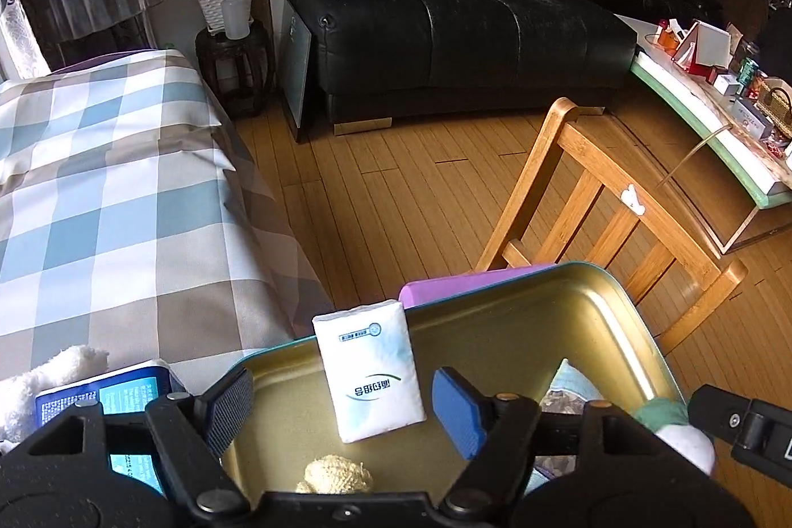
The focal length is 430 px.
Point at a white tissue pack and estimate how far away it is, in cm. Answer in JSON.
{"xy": [371, 370], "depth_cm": 23.1}
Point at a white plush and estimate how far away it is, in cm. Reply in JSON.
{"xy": [18, 403], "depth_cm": 20.1}
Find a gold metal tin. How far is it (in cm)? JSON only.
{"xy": [558, 321], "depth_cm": 29.0}
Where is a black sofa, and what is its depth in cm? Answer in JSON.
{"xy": [456, 37], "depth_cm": 82.4}
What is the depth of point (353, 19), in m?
0.766
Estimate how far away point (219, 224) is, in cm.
35.2
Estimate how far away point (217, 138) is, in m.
0.442
